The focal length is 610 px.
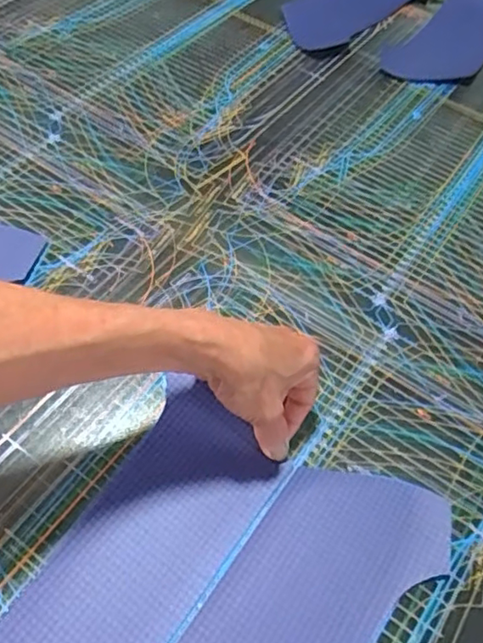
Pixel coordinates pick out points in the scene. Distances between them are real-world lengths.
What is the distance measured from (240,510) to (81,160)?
0.383 m

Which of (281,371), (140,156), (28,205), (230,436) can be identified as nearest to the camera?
(281,371)

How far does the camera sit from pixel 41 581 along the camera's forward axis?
0.383 metres

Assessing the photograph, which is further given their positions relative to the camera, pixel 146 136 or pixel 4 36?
pixel 4 36

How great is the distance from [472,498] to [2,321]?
0.355 metres

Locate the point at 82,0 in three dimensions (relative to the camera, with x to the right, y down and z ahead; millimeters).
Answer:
(-209, -421, 786)

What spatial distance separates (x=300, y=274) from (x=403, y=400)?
0.146 metres

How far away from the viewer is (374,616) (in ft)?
1.313

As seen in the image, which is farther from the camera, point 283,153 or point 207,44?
point 207,44

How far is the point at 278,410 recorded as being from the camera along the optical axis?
40.9cm

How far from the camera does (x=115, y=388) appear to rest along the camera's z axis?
472mm

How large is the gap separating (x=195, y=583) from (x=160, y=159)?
41.3cm

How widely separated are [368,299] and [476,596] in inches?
9.88

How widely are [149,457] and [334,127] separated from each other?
1.433 ft

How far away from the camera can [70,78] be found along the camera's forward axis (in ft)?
2.250

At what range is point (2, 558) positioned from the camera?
388 millimetres

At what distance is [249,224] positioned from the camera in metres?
0.588

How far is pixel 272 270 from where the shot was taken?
22.02 inches

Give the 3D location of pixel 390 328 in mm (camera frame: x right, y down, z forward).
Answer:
(129, 6, 538)

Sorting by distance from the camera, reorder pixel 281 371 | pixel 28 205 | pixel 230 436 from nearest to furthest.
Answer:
1. pixel 281 371
2. pixel 230 436
3. pixel 28 205

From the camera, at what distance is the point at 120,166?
61.5 centimetres

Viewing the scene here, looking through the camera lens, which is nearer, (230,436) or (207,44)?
(230,436)

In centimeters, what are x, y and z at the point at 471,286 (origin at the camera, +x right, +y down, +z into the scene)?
(21.2, -3.2, 57.7)
